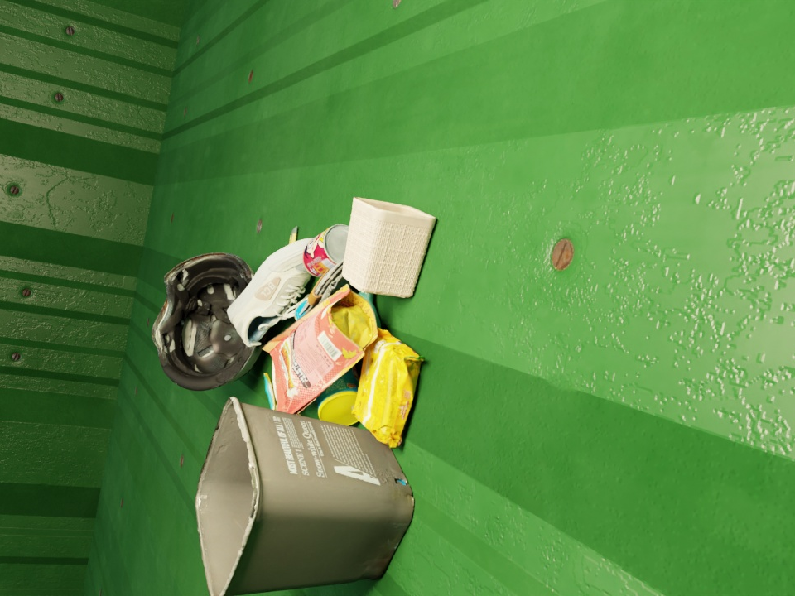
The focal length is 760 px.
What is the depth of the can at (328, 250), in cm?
118.6
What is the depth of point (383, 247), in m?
0.953
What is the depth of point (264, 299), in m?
1.266
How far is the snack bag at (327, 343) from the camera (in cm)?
104.3
